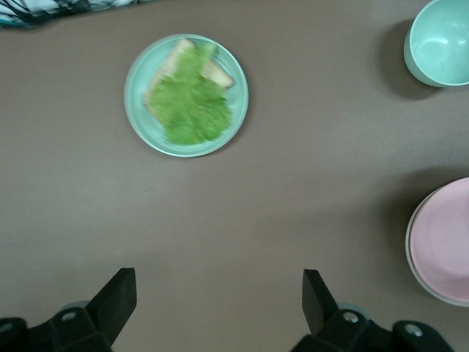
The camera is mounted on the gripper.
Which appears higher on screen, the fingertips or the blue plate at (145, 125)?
the blue plate at (145, 125)
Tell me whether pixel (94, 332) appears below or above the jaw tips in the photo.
below
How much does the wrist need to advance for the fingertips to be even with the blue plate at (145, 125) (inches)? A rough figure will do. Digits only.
12
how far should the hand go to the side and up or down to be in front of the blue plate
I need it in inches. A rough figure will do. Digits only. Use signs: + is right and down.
(-6, -5)
